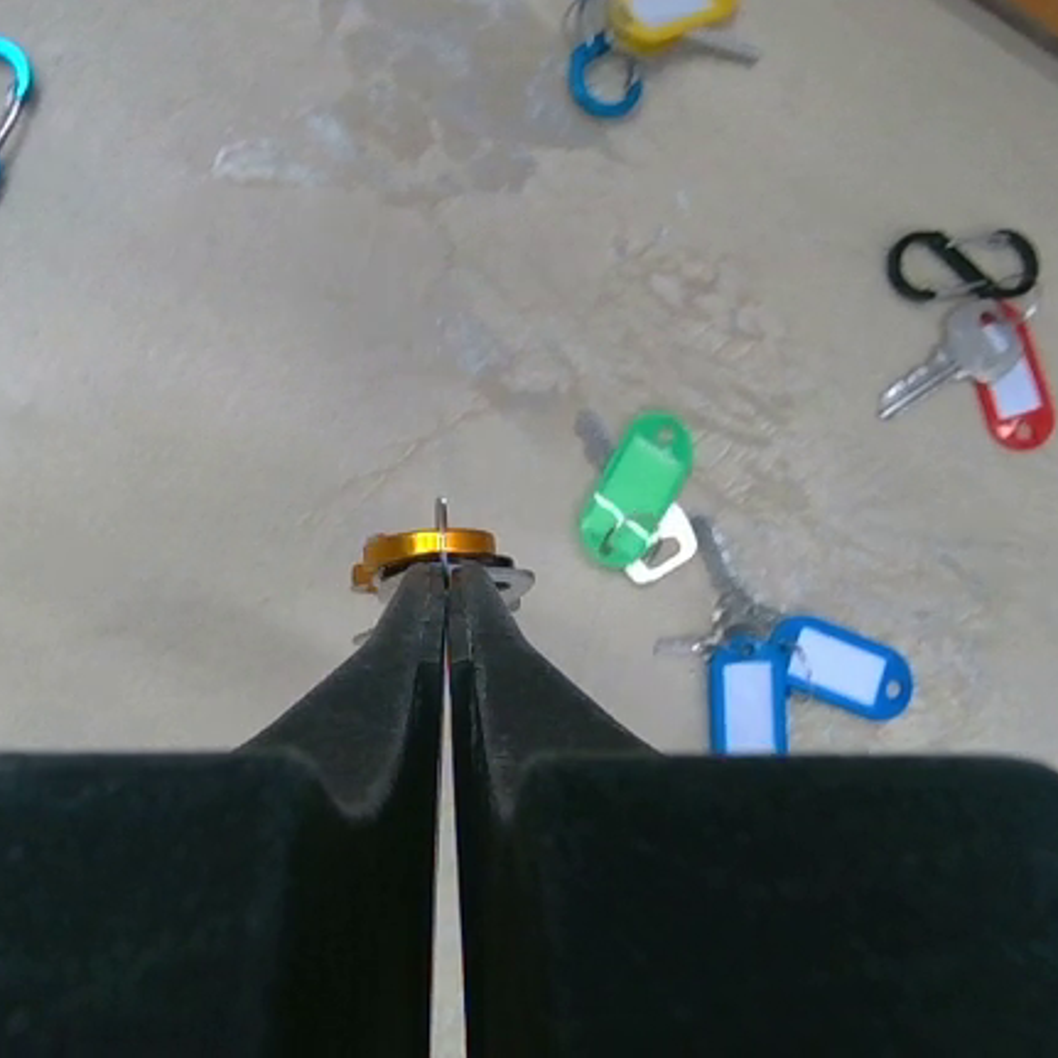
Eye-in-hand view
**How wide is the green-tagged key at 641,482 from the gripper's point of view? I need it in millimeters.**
21 millimeters

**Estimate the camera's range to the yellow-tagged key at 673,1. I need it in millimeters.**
290 millimeters

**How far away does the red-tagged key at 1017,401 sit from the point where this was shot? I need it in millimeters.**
302 millimeters

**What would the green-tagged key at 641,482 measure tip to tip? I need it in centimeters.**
4.8 centimeters

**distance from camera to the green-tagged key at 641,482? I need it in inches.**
11.0 inches

